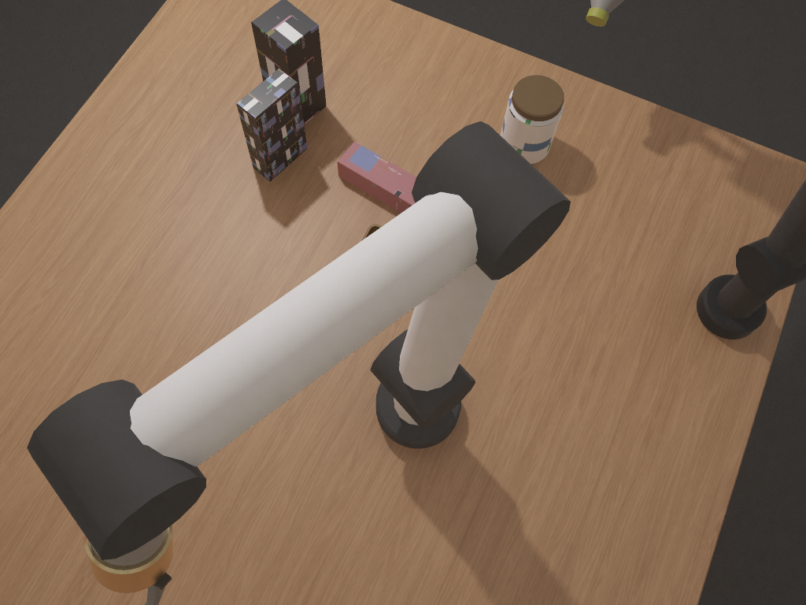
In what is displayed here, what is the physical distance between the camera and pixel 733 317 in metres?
1.146

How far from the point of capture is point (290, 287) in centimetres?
118.7

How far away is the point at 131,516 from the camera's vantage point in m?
0.542

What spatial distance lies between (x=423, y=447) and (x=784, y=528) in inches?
43.59

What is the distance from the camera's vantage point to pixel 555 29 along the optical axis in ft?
7.591

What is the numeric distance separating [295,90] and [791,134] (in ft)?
5.320

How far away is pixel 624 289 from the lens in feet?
3.941

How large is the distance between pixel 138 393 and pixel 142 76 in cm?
88.1

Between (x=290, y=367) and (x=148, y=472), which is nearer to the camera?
(x=148, y=472)

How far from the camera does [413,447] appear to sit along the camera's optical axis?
1.084 meters

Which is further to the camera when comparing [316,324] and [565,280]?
[565,280]

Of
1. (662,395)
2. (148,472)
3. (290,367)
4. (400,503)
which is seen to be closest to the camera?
(148,472)

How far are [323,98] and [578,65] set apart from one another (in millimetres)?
1207

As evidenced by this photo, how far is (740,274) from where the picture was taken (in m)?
1.060

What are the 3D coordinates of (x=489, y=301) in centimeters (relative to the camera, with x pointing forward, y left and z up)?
(118.7, -13.0, 0.2)

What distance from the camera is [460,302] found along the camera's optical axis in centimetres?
74.6

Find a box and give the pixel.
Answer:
[273, 124]

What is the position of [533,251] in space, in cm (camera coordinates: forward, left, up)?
(68.2, -11.2, 4.4)
